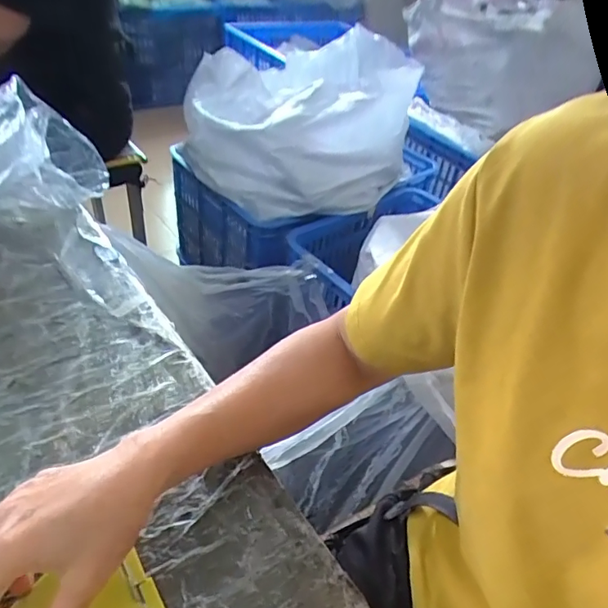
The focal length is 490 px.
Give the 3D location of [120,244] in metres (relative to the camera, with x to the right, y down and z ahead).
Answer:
(-0.254, -0.082, 0.680)

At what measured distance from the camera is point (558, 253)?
0.230 meters

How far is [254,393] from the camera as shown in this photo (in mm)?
361

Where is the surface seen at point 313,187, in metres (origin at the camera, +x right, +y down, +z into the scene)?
(0.018, -0.226, 0.952)

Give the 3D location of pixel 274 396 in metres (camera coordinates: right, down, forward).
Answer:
(-0.022, 0.069, 0.366)

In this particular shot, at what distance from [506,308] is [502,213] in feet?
0.161

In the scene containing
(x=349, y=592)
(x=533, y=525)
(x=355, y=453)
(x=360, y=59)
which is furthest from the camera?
(x=360, y=59)

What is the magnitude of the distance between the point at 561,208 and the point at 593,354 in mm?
68

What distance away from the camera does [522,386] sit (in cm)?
25.2

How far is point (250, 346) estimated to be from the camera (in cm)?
100.4

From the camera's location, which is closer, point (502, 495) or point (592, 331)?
point (592, 331)

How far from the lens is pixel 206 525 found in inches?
13.94

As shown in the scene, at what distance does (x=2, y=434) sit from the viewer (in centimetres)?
39.0

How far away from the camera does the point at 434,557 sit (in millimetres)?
381

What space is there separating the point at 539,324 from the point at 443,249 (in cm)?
7.7

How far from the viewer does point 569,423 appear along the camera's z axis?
23.7 centimetres

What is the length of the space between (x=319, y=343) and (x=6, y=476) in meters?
0.257

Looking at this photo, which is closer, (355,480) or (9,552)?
(9,552)

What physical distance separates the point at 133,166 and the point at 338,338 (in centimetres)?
96.1

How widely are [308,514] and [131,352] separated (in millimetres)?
432

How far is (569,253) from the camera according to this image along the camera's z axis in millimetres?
226

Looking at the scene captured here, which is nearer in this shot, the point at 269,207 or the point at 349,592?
the point at 349,592

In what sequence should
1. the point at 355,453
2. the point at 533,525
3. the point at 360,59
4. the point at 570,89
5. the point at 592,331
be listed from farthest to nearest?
the point at 570,89 → the point at 360,59 → the point at 355,453 → the point at 533,525 → the point at 592,331
